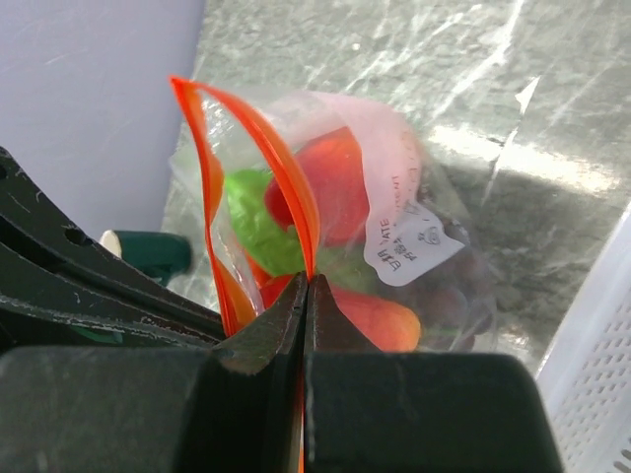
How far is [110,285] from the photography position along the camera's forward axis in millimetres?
127

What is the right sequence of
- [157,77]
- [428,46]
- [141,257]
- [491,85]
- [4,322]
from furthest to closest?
[157,77]
[141,257]
[428,46]
[491,85]
[4,322]

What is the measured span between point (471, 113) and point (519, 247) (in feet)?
0.36

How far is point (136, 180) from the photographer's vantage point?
65.1 centimetres

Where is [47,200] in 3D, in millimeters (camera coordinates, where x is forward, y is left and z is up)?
(135, 97, 12)

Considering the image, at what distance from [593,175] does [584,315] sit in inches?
5.07

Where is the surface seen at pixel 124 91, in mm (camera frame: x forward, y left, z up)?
(584, 302, 218)

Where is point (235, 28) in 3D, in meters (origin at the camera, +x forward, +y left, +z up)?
(0.527, 0.121, 0.283)

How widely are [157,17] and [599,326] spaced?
659 mm

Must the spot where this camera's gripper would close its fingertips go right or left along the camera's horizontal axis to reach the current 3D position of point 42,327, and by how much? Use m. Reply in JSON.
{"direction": "left", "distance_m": 0.080}

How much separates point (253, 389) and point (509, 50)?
1.052ft

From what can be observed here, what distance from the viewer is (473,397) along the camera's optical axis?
3.1cm

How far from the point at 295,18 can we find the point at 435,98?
22.0 centimetres

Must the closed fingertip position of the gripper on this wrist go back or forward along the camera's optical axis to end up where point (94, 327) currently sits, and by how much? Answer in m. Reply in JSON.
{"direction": "back", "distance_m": 0.036}

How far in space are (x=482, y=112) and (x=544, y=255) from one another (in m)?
0.12

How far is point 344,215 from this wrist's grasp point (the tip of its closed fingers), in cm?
4.3

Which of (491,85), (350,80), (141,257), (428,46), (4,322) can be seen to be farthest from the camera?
(141,257)

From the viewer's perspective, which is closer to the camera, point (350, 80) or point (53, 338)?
point (53, 338)

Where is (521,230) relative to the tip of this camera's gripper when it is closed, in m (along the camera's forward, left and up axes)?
(0.132, -0.150, 0.022)

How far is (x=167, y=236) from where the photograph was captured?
58.9cm

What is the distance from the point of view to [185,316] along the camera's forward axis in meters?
0.13

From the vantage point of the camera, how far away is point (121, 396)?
31 mm

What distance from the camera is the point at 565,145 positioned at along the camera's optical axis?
262 millimetres

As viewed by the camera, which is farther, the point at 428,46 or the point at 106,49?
the point at 106,49

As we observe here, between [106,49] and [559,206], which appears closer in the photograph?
[559,206]

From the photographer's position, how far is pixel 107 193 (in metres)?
0.63

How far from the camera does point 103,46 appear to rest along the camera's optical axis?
0.54 m
